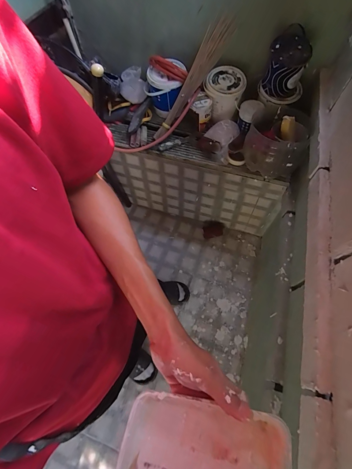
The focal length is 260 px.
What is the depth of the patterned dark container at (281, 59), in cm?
103.3
